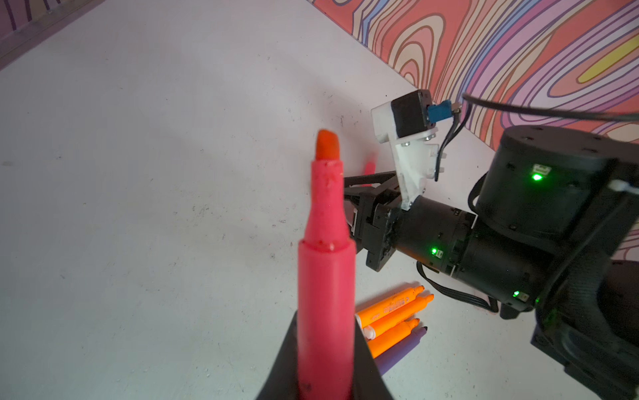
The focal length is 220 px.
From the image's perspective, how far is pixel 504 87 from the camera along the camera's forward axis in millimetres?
487

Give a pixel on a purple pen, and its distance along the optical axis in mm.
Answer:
(403, 347), 261 mm

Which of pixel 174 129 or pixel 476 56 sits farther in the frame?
pixel 476 56

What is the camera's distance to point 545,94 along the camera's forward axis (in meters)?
0.48

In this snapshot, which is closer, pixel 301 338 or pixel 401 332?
pixel 301 338

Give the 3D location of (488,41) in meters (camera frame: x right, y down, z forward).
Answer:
(0.325, -0.280, 0.434)

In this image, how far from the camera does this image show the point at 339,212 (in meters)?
0.05

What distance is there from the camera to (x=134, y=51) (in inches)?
9.74

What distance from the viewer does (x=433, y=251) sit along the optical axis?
0.20 m

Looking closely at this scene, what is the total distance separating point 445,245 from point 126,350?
10.45 inches

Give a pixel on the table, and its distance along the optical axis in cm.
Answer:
(138, 207), 20.3 cm

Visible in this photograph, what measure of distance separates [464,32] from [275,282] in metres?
0.54

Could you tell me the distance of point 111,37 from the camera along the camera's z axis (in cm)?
24.2

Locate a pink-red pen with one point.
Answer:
(326,277)

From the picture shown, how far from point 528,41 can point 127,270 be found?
2.237 ft

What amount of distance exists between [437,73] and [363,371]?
58.4 centimetres

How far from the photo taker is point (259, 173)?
265 millimetres

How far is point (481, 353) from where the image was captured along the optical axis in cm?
32.8

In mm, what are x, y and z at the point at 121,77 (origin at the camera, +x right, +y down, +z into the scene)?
(-209, -115, 232)

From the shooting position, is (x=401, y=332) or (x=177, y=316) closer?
(x=177, y=316)
